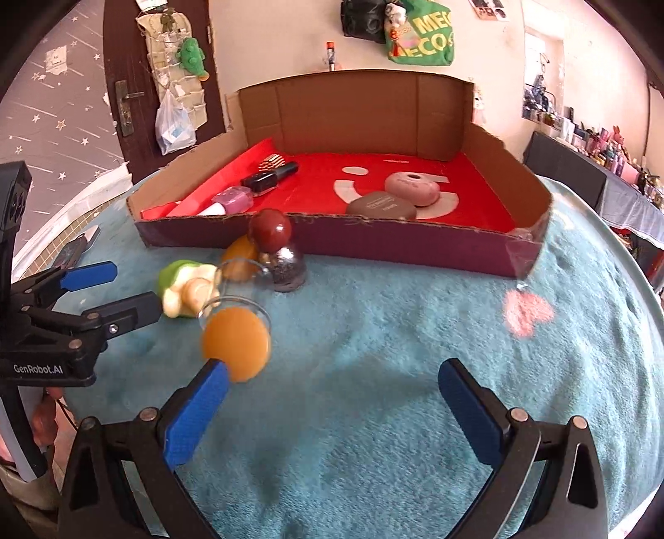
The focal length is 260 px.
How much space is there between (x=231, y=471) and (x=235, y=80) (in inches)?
65.62

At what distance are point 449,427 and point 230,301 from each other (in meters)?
0.148

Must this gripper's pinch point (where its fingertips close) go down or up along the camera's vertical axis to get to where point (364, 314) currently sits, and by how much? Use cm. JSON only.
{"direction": "up", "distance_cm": 2.1}

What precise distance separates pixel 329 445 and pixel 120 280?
24.3 centimetres

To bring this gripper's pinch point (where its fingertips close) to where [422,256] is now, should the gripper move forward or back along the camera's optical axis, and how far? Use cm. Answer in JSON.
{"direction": "forward", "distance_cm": 3.3}

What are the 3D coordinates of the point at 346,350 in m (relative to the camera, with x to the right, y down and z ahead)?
(0.007, 0.033, 0.130)

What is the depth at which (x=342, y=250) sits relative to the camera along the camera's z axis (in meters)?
0.175

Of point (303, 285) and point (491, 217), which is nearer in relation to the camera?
point (303, 285)

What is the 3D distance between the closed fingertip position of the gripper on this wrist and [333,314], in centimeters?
2.8

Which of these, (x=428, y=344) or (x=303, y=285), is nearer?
(x=428, y=344)

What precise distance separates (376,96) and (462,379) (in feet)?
1.188

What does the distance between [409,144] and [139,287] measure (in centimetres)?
38.3

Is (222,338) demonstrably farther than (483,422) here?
Yes

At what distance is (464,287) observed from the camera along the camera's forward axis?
0.506 feet

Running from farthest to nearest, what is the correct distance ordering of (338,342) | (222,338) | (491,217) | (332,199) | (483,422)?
(332,199), (491,217), (338,342), (222,338), (483,422)

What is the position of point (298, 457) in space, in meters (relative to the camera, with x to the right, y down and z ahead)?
(-0.015, 0.073, 0.092)

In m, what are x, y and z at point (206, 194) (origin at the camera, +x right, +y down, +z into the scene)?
(-0.143, -0.106, 0.249)

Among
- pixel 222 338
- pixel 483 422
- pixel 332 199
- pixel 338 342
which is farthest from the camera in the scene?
pixel 332 199

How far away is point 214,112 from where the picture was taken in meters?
1.089

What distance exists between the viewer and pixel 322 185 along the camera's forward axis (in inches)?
10.49

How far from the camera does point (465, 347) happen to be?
0.123 m

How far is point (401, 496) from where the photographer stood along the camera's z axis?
0.247 feet

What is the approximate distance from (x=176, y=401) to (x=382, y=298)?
0.406 ft

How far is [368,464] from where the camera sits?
87 mm

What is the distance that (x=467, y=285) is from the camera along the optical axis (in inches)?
6.12

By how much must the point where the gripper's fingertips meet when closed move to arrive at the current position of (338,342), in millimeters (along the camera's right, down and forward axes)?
(2, -7, 4)

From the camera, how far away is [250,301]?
0.159 metres
